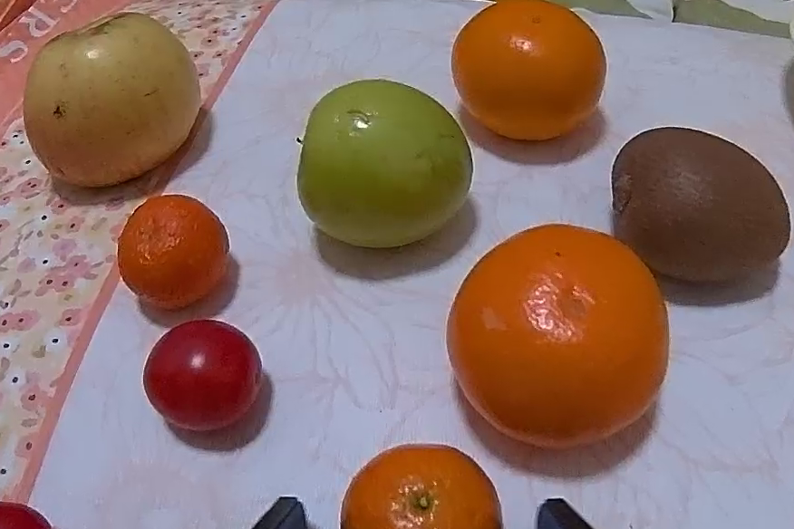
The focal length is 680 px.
For grasp planning, which is the physically smaller object: the red cherry tomato seen at <204, 370> or the round green apple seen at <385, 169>? Answer: red cherry tomato
With respect to the round green apple seen at <385, 169>, what is the relative position of the red cherry tomato seen at <204, 370> along the camera's left/right, up/down and forward/back axes? Report lengths in centimetres. Answer: 4.7 left, 5.7 down and 1.8 back
